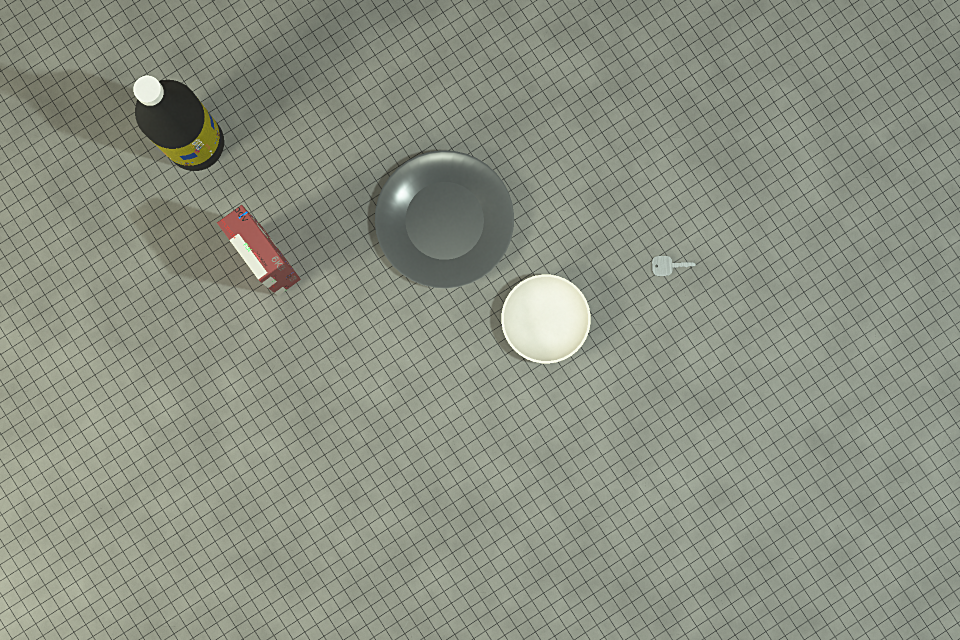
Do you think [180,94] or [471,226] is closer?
[180,94]

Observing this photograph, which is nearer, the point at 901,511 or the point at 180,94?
the point at 180,94

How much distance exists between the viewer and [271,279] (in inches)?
74.70

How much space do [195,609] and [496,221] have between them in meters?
0.62

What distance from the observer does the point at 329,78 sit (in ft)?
6.75

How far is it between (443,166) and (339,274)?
7.59 inches

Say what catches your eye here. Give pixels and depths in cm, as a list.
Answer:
- bowl [546, 318]: 202.8 cm
- plate [444, 219]: 203.9 cm

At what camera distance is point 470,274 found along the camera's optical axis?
6.634 feet

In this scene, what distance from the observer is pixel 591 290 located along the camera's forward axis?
6.678 feet

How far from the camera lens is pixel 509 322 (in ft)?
6.62

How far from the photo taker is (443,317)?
203.2 cm

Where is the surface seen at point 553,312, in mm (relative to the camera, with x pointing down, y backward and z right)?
(-10, -2029, 94)

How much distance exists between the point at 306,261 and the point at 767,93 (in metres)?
0.64

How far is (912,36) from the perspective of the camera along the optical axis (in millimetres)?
2065

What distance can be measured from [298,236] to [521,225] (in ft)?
0.94

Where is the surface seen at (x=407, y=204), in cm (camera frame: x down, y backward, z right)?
(-14.9, -203.9, -9.3)

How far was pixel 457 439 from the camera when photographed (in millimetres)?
2019
